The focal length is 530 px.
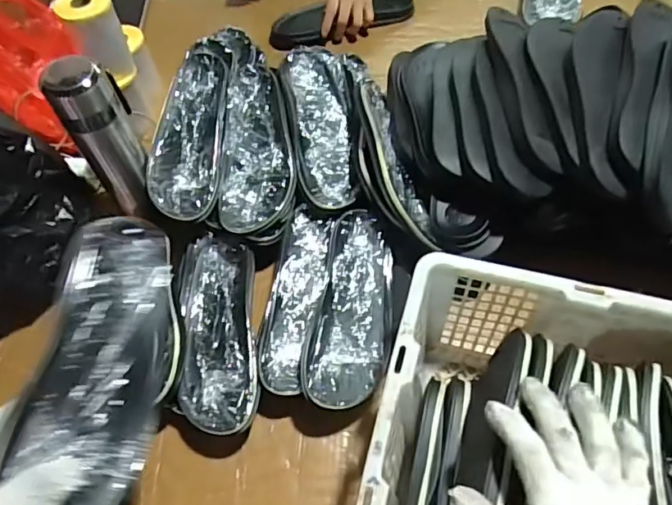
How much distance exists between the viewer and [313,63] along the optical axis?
0.716 m

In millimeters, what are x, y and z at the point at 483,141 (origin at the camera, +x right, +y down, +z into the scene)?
(168, -127, 609)

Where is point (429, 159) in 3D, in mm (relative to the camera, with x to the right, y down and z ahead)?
(112, -112, 643)

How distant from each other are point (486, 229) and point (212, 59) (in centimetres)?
42.6

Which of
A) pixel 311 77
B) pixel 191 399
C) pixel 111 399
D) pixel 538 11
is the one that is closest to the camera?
pixel 111 399

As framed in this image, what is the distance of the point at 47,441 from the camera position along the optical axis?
0.358 meters

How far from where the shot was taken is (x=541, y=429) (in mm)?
394

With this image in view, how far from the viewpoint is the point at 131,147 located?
0.659 m

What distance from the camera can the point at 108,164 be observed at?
659 millimetres

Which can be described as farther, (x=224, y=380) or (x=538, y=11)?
(x=538, y=11)

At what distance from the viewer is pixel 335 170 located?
67.6cm

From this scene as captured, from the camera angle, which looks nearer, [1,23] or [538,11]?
[1,23]

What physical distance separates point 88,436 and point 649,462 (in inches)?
16.36

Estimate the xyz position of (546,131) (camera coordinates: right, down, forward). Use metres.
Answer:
(0.232, -0.134, 0.589)

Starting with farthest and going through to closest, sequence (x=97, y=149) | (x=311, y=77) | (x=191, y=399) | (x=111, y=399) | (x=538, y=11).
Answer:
1. (x=538, y=11)
2. (x=311, y=77)
3. (x=97, y=149)
4. (x=191, y=399)
5. (x=111, y=399)

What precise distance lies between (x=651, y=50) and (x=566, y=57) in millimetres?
85

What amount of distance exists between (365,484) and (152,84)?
70.3 centimetres

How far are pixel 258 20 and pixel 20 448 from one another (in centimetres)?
84.8

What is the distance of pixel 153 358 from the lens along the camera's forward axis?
42.0cm

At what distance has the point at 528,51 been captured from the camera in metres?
0.642

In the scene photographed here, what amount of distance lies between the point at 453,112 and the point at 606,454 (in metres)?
0.417

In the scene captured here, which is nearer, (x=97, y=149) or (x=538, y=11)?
(x=97, y=149)

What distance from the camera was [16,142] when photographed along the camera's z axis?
0.579 metres
